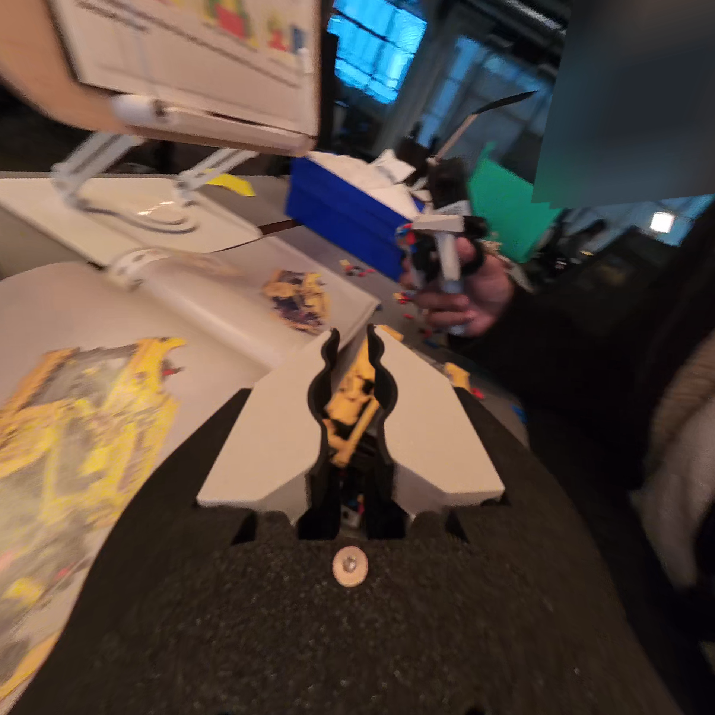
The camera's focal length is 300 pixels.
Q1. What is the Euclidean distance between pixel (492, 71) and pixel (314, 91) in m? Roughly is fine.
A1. 6.79

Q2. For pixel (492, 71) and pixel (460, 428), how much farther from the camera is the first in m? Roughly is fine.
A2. 4.91

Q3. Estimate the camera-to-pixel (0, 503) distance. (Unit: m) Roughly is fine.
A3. 0.13

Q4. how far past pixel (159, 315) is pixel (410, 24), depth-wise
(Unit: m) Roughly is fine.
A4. 4.54

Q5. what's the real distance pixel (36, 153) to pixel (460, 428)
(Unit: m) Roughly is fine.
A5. 2.45

